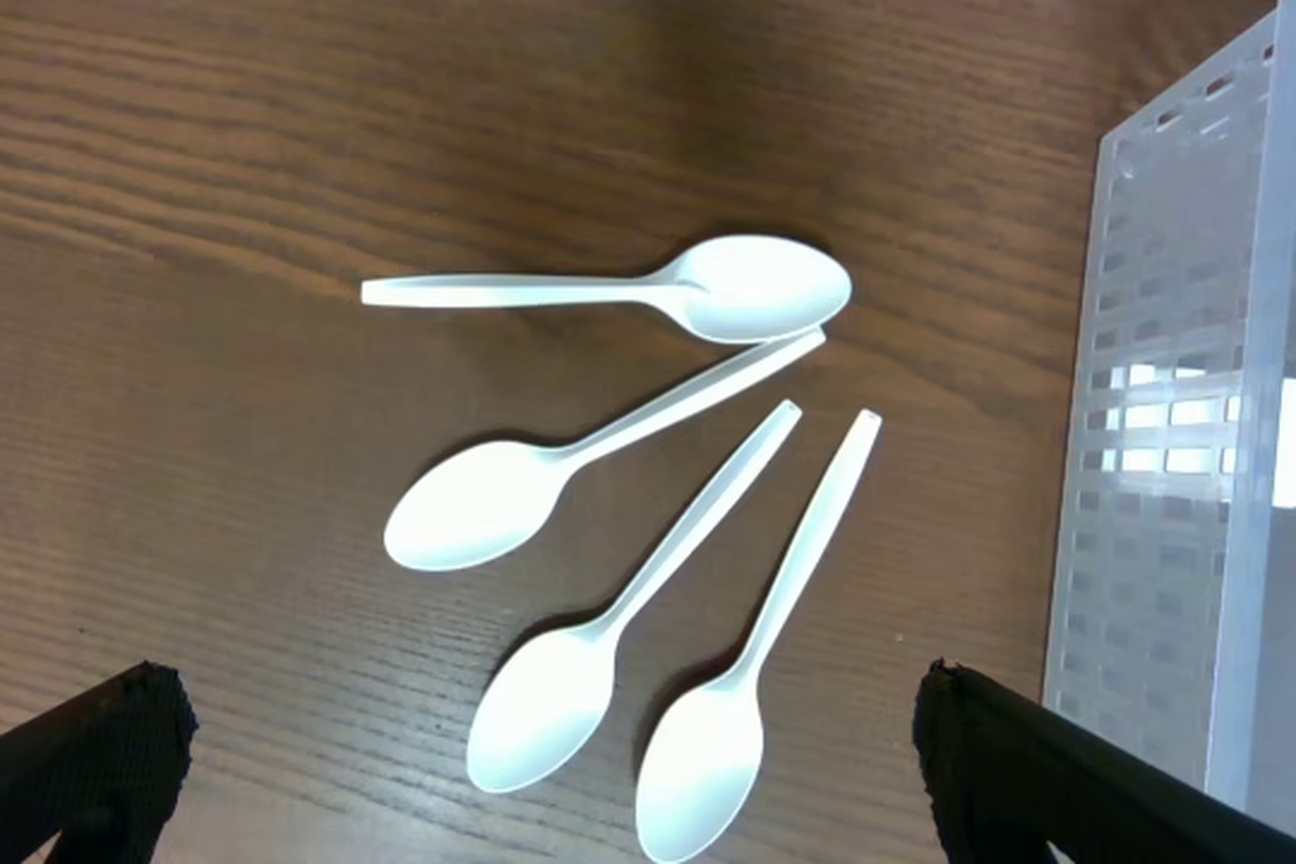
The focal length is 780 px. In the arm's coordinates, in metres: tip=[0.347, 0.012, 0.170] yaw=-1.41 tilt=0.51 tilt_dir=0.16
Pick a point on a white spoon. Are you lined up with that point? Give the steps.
White spoon: pixel (747, 289)
Where the gripper would land: (540, 558)
Gap right in the image ≈ 0.072 m
Gap up in the image ≈ 0.094 m
Image right, in the arm's axes = (cos(yaw), sin(yaw)) = (cos(-1.41), sin(-1.41)) = (0.160, -0.987)
Image up, in the arm's axes = (-sin(yaw), cos(yaw)) = (0.987, 0.160)
Move = gap right × image right + gap up × image up = 0.072 × (0.160, -0.987) + 0.094 × (0.987, 0.160) = (0.104, -0.056) m
New position = tip + move = (0.347, 0.012) + (0.104, -0.056) = (0.451, -0.044) m
Length of the move = √(0.104² + (-0.056)²) = 0.118 m
Lined up (within 0.02 m)? 0.118 ≥ 0.02, so no
